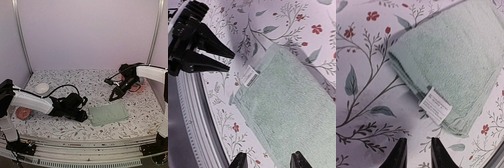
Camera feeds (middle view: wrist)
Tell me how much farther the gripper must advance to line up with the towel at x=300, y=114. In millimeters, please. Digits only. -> 89
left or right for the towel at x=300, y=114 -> right
